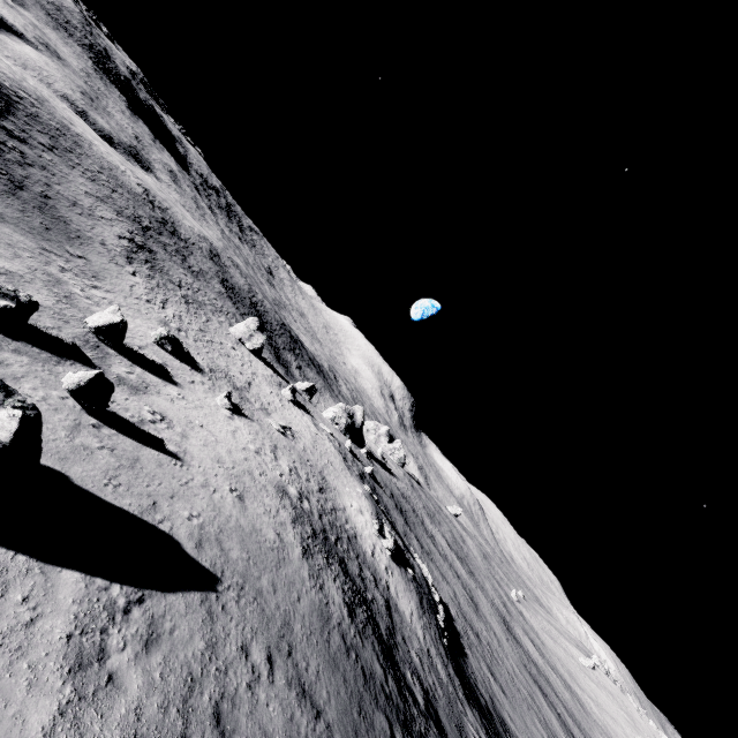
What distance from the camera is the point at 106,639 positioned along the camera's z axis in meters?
7.82

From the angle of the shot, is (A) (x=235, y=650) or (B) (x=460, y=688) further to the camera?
(B) (x=460, y=688)

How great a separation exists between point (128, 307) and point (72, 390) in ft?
85.9

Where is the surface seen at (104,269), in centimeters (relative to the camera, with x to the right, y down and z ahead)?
(-2739, -1032, 3819)

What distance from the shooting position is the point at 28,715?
19.6ft

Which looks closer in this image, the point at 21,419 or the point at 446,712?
the point at 21,419

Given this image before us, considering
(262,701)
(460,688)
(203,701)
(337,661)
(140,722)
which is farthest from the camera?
(460,688)

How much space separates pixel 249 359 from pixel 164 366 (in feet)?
90.7

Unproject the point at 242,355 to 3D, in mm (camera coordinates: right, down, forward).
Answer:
(-18649, -1959, 54500)

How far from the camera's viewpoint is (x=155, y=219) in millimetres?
65688

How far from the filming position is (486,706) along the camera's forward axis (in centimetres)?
3388

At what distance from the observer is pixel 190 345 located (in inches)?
1583

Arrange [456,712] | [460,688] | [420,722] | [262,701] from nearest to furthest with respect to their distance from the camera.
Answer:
[262,701] < [420,722] < [456,712] < [460,688]

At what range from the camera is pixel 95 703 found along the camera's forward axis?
6773mm

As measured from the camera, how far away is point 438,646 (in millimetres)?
30266

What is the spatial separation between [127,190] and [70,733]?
74977 mm

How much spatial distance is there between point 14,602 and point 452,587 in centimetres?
6376

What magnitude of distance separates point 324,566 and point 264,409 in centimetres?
2307

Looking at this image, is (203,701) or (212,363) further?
(212,363)

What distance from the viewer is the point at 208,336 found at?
48500 millimetres

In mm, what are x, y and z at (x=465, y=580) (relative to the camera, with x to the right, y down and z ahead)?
(19424, 42685, 74438)

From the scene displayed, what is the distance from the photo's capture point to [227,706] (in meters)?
8.85

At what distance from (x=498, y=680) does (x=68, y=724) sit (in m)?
54.1
